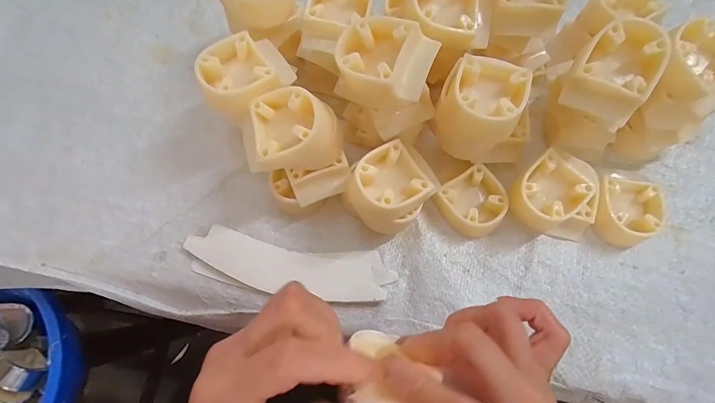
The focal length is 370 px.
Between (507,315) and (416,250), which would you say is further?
(416,250)

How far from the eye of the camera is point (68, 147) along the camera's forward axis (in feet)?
1.044

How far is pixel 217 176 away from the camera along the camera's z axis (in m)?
0.310

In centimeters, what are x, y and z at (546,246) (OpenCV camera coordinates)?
(15.1, 3.6, 29.3)

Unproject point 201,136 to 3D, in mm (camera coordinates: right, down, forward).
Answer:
(-137, -57, 321)

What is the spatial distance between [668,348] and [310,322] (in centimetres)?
27.4

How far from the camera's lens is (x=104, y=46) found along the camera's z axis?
0.349m

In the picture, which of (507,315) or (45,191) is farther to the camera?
(45,191)

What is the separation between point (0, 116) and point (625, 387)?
0.553m

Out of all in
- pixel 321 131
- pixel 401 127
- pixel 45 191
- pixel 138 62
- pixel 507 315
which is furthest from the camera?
pixel 138 62

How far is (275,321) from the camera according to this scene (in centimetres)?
17.0

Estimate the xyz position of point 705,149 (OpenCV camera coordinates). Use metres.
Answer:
(0.301, -0.045, 0.317)

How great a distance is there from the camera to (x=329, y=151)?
263mm

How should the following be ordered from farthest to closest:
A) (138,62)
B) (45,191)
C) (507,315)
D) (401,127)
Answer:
(138,62) > (45,191) > (401,127) > (507,315)

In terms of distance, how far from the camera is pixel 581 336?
0.271 m

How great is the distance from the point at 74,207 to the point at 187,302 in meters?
0.125

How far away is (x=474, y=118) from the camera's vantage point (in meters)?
0.228

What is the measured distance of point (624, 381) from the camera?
26.2 centimetres

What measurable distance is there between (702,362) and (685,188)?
136mm

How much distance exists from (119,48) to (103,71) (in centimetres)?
2.8

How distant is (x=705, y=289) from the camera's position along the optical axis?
11.02 inches

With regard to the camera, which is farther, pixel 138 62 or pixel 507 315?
pixel 138 62

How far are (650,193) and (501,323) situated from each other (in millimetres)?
205
